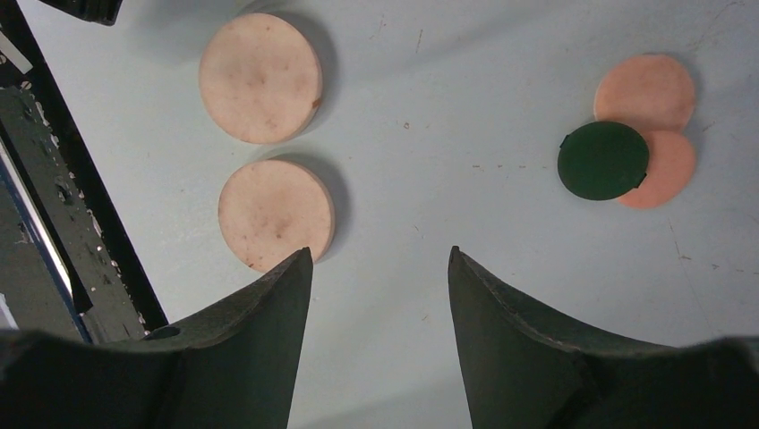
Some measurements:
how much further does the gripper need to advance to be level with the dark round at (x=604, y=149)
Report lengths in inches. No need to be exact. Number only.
4
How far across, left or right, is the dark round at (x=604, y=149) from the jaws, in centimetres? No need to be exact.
right 14
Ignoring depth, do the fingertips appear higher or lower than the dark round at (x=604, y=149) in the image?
lower
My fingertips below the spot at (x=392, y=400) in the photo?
no
